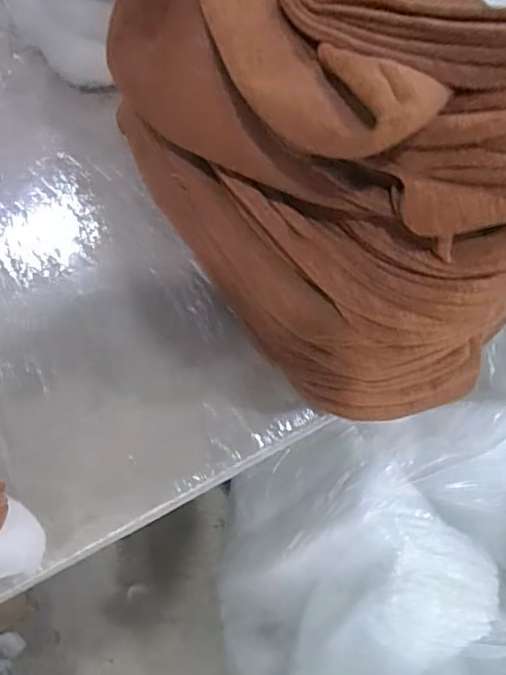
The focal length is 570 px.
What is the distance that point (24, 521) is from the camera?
0.38 m

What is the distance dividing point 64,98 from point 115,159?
12.9cm

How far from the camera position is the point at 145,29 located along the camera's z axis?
51.9 cm

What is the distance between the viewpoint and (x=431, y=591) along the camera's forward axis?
74.5cm

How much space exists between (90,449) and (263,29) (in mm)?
353

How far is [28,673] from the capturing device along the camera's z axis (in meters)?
1.01

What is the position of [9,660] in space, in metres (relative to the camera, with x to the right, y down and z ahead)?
(-0.479, 0.629, 1.021)

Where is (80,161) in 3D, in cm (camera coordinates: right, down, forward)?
(-21.4, -21.0, 68.3)

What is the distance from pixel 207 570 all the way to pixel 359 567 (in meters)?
0.46

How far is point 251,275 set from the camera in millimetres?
550

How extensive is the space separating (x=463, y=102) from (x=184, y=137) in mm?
233

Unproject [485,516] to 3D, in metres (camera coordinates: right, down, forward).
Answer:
(0.326, 0.260, 0.830)

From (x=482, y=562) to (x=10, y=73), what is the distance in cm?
92.2

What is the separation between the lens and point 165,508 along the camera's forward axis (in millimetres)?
493

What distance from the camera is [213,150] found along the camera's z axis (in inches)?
18.67

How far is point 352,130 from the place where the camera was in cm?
32.8

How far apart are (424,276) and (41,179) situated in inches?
18.11

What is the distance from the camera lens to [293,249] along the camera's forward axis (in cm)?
47.7
